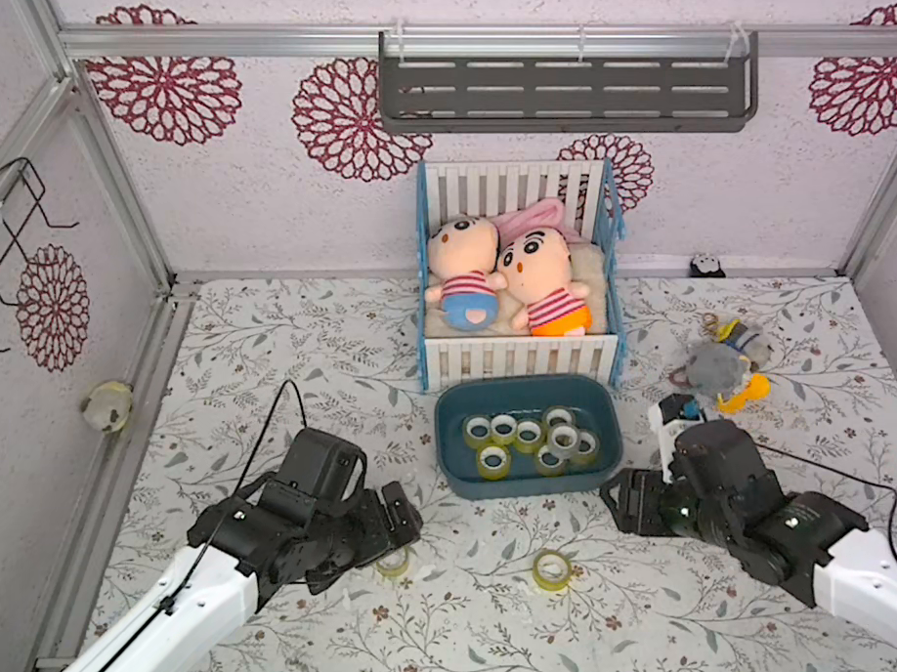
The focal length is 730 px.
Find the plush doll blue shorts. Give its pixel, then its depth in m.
(464, 258), 1.082 m
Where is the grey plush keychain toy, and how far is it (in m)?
(711, 366), 1.036 m
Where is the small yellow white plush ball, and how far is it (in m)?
(109, 403), 1.047 m
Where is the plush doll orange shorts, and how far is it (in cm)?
(536, 272), 104.1 cm
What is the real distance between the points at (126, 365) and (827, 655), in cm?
108.7
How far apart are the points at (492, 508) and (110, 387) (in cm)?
59.1
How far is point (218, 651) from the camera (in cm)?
85.3
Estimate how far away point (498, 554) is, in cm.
92.7
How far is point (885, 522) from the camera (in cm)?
95.5
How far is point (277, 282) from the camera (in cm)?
123.4
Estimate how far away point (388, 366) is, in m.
1.125
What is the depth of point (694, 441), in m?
0.642
